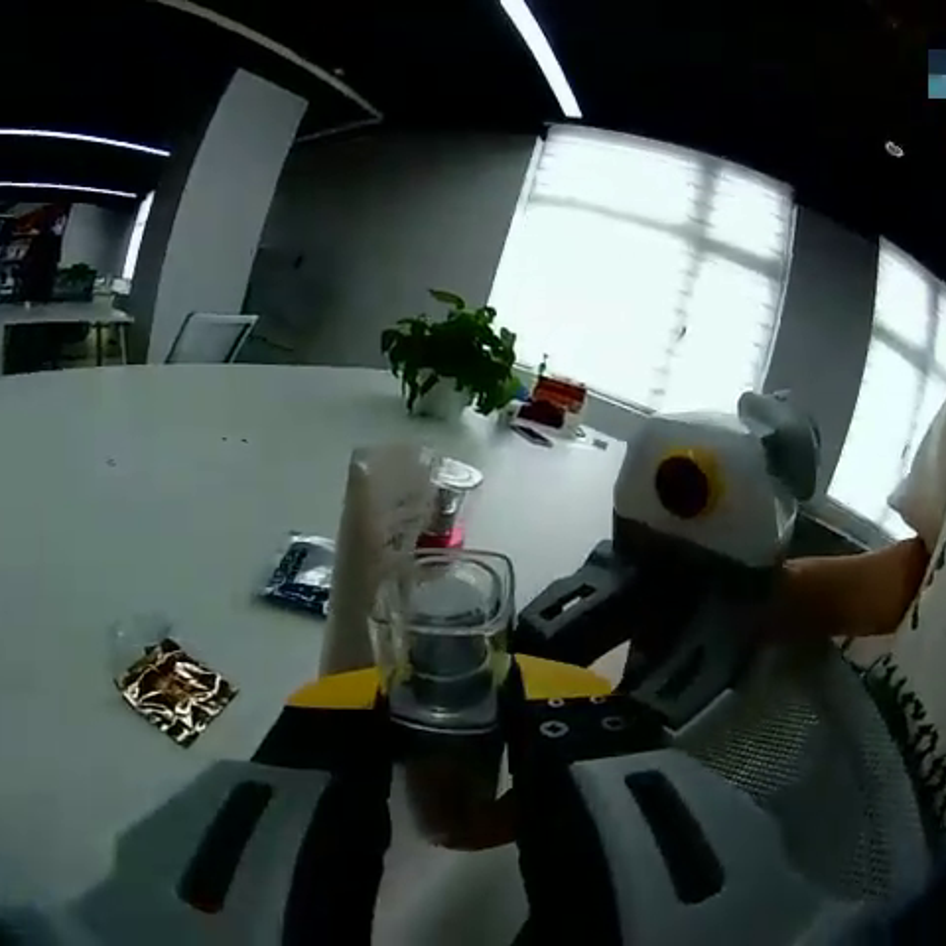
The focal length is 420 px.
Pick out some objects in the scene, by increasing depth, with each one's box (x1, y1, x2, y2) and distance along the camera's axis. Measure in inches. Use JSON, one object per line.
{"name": "gold foil packet", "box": [116, 639, 238, 747], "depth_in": 7.5}
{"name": "dark blue packet", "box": [262, 534, 335, 617], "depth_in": 13.6}
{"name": "green potted plant", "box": [380, 290, 518, 418], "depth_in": 39.2}
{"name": "office chair", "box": [166, 311, 258, 365], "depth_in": 42.4}

